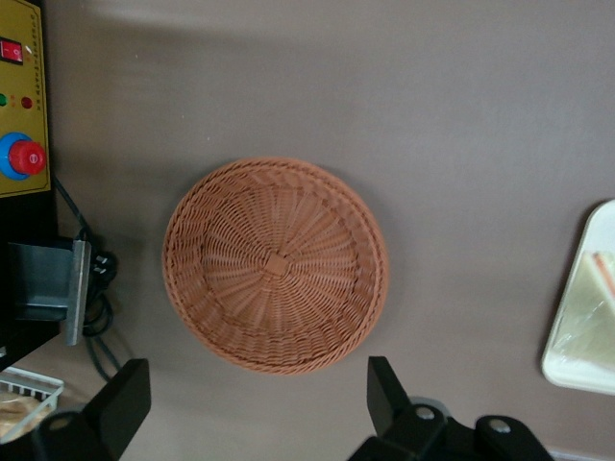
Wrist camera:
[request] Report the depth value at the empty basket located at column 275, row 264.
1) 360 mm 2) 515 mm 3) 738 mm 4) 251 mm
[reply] 2
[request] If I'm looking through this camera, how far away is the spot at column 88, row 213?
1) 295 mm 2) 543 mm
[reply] 2
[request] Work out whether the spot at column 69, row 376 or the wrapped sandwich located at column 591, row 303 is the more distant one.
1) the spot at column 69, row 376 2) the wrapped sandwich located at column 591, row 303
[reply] 1
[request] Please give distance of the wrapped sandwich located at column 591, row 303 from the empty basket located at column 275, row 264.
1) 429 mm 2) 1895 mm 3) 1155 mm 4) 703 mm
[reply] 1
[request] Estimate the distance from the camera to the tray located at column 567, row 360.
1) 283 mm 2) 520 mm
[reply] 2
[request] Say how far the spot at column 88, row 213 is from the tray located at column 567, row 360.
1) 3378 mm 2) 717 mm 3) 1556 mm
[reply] 2
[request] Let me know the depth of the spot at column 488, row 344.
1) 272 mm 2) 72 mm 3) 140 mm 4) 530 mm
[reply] 4
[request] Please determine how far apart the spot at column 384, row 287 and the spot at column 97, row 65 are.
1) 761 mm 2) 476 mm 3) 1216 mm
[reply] 2
